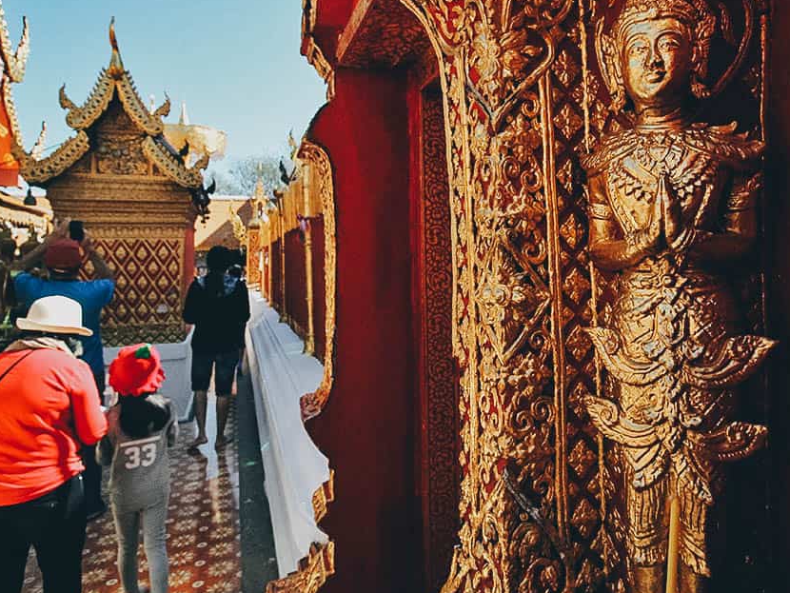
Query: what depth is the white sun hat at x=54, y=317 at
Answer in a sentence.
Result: Relative to the camera, the white sun hat at x=54, y=317 sits at a depth of 2.72 m.
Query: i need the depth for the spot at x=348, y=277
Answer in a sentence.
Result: Measured from the camera, the spot at x=348, y=277 is 2.42 m away.
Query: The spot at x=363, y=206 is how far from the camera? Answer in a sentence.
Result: Looking through the camera, the spot at x=363, y=206 is about 2.45 m away.
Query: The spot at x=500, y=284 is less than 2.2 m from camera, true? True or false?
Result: true
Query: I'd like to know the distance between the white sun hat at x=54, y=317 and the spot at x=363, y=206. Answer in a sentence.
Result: The distance from the white sun hat at x=54, y=317 to the spot at x=363, y=206 is 1.51 m.
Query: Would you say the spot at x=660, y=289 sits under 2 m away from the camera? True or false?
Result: true
